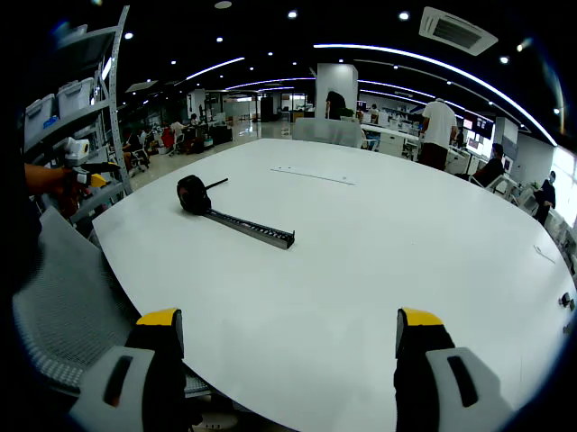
The surface at (379, 275): how much farther than the surface at (312, 379)? Answer in centimeters. Answer in JSON.

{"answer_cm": 11.9}

The surface at (449, 205): how much farther than the surface at (329, 335)? Answer in centimeters. Answer in JSON.

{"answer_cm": 28.2}

The surface at (322, 103): how much farther than the surface at (320, 221)? Answer in centimeters. Answer in JSON.

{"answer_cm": 462.8}

